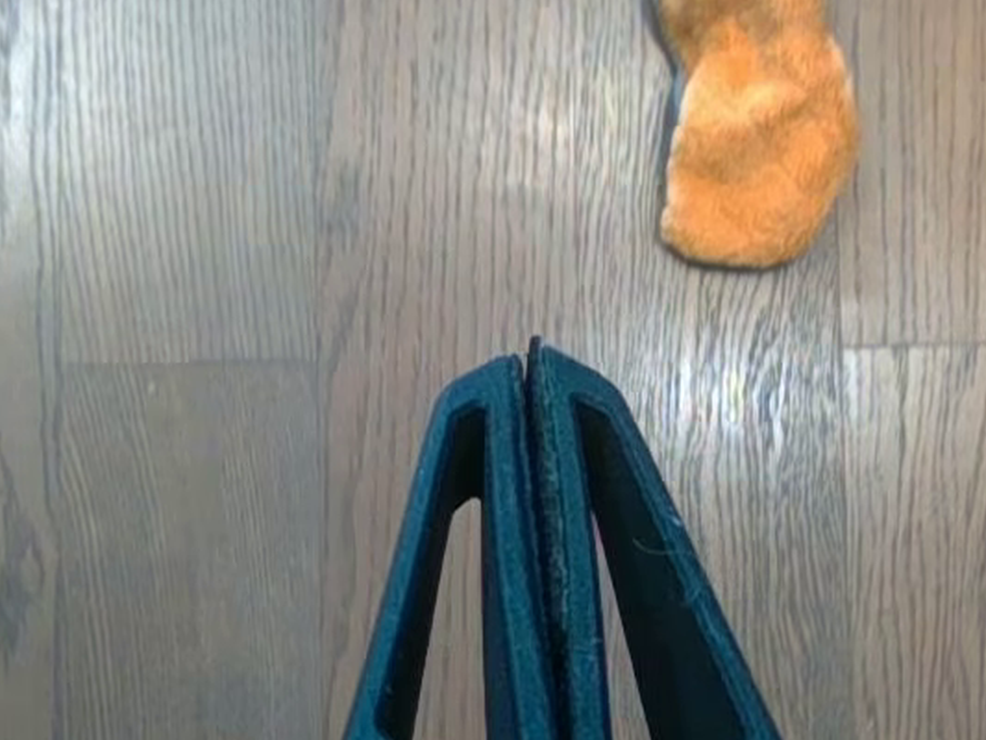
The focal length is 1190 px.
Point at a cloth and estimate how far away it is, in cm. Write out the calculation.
Pixel: (766, 134)
Edge pixels: (677, 69), (845, 66)
Size in pixels = sqrt((845 - 677)^2 + (69 - 66)^2) = 168 px
True size: about 7.7 cm
Depth = focal length * true size / size in pixels = 1190 * 7.7 / 168 = 54.5 cm
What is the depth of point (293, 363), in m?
0.584
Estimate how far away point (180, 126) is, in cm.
59.2
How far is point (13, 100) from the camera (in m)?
0.595
